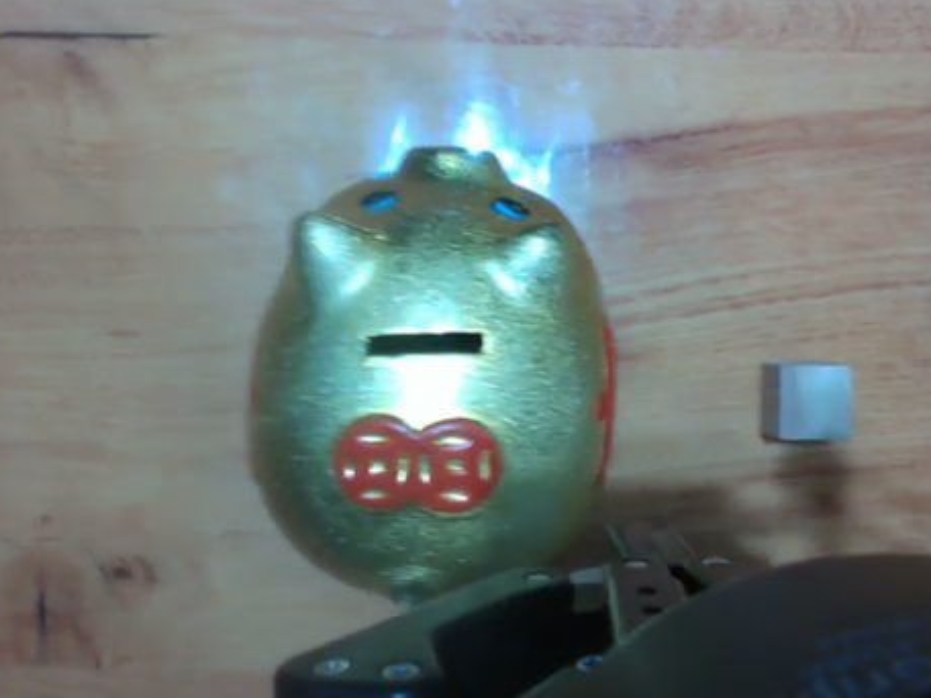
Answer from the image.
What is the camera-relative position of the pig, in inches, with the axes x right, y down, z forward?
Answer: -0.7, 0.8, 10.9
